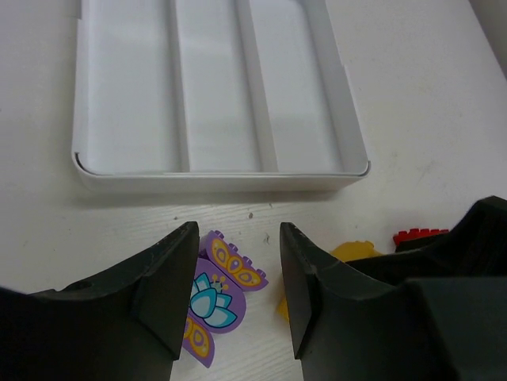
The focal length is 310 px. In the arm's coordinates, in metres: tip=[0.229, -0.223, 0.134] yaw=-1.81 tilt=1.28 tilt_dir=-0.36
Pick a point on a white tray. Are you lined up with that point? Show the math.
White tray: pixel (204, 95)
Going straight down, the gripper lands at: (200, 260)
Error right in the picture ≈ 0.000 m
Error up in the picture ≈ 0.167 m
Picture right, in the arm's axes = (cos(yaw), sin(yaw)) = (cos(-1.81), sin(-1.81)) = (-0.237, -0.972)
Picture up, in the arm's axes = (-sin(yaw), cos(yaw)) = (0.972, -0.237)
Move = error right × picture right + error up × picture up = 0.000 × (-0.237, -0.972) + 0.167 × (0.972, -0.237) = (0.162, -0.040) m
Target = tip + move = (0.229, -0.223) + (0.162, -0.040) = (0.391, -0.263) m
Distance to move = √(0.162² + (-0.040)²) = 0.167 m
Lined up (within 0.02 m)? 0.167 ≥ 0.02, so no
